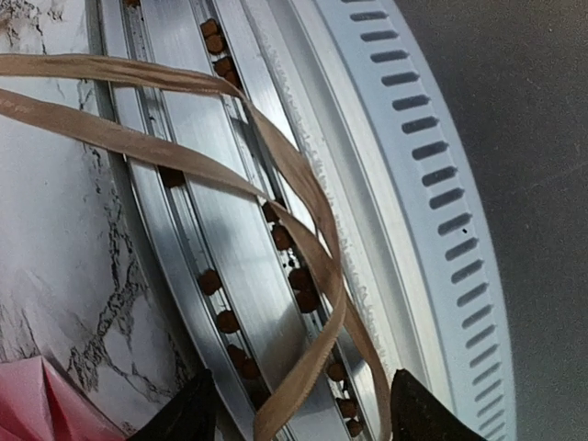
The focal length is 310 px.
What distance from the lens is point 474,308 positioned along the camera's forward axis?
114 millimetres

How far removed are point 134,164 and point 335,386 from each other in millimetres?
108

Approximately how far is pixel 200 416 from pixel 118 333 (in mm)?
42

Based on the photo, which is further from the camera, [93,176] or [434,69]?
[434,69]

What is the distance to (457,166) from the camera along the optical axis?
11.3 cm

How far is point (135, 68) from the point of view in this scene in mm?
93

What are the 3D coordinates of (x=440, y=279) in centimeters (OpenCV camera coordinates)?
(5.5, 2.1, 11.1)

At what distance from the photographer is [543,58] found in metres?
0.13

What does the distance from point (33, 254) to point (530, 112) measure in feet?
0.76

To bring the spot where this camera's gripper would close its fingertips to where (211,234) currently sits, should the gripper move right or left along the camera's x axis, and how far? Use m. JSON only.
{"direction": "left", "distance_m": 0.030}

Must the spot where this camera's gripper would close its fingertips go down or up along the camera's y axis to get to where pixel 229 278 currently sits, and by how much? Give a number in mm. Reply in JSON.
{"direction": "up", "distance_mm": 36}

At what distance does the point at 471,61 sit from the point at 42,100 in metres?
0.19

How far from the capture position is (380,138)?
0.11m

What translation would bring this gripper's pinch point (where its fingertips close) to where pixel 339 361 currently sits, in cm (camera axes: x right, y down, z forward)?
(1.4, -0.4, 1.3)

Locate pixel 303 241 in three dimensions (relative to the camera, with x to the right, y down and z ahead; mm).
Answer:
(1, 5, 104)

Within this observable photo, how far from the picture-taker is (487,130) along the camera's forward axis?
0.382ft

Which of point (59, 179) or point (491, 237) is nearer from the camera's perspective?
point (59, 179)

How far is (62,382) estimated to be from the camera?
0.284 ft

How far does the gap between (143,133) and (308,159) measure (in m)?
0.06

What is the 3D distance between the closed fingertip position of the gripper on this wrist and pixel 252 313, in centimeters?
3.0

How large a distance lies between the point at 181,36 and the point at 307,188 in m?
0.08

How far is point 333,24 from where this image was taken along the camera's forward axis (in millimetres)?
106

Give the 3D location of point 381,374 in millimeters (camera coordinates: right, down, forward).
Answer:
(31, 56, 105)

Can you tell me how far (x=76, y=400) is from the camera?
87mm

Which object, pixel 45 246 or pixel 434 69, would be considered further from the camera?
pixel 434 69
